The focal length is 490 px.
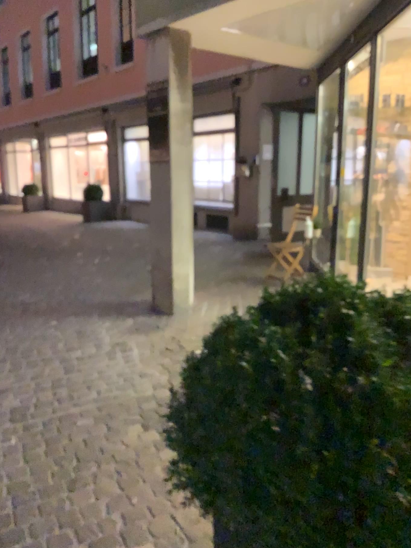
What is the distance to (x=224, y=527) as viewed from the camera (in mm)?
1049

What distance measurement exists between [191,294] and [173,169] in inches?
47.9

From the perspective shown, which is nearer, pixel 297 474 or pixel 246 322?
pixel 297 474

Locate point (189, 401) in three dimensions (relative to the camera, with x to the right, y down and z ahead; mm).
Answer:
(-39, 318, 1232)

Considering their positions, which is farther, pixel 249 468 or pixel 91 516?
pixel 91 516

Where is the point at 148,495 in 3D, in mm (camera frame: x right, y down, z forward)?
(-225, 877, 1973)

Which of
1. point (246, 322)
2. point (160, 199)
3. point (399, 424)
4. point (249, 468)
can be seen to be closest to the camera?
point (399, 424)

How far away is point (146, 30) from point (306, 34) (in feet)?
4.45

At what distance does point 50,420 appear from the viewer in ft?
8.56

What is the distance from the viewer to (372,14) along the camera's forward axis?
11.5 feet

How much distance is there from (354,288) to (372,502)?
0.53 metres

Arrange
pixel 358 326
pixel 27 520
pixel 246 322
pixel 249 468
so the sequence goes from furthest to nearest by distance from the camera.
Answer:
pixel 27 520 > pixel 246 322 > pixel 358 326 > pixel 249 468

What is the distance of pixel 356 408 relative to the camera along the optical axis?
2.95ft

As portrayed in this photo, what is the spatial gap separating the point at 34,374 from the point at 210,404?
236 cm

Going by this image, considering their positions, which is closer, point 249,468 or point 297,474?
point 297,474

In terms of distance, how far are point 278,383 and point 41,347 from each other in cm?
298

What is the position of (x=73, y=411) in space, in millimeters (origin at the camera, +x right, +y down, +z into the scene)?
(-716, 744, 2688)

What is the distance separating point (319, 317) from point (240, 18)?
3.23 metres

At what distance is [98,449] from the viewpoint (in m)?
2.31

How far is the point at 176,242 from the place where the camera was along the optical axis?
4.29 meters

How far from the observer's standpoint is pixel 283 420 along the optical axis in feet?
3.15

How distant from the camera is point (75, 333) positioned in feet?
12.9

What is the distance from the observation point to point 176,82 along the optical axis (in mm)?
4032
